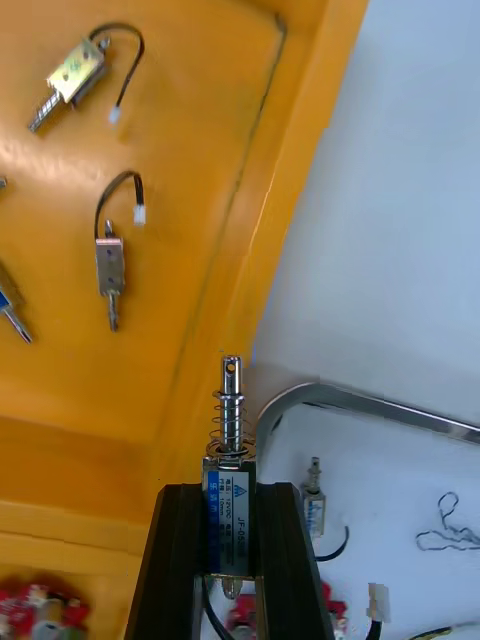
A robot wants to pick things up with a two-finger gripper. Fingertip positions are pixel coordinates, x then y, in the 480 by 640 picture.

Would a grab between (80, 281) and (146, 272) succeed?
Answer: Yes

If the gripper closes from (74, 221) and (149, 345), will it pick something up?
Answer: No

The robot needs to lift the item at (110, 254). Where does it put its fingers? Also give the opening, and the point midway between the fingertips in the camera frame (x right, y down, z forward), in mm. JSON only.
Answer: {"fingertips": [[79, 286], [146, 284]], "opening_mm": 37, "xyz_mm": [-67, -14, 225]}

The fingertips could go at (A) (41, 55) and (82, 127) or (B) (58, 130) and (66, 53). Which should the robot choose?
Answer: A

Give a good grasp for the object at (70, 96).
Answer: [[38, 67], [93, 120]]

